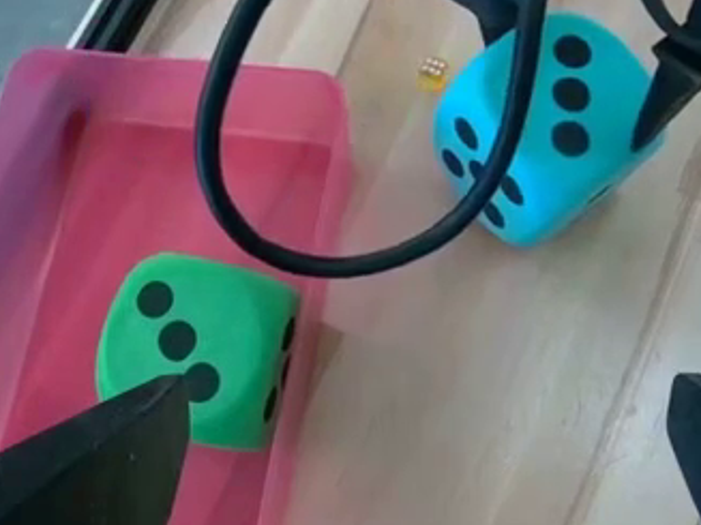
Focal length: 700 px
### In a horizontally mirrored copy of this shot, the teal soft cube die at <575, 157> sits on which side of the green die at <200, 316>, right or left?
Left.

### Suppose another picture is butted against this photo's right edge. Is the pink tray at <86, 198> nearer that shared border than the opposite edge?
No.

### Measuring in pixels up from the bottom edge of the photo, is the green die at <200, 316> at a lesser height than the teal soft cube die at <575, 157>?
Yes.

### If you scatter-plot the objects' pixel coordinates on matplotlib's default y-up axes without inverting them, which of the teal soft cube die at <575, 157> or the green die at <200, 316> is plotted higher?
The green die.

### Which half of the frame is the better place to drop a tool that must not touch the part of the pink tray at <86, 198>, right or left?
Right.

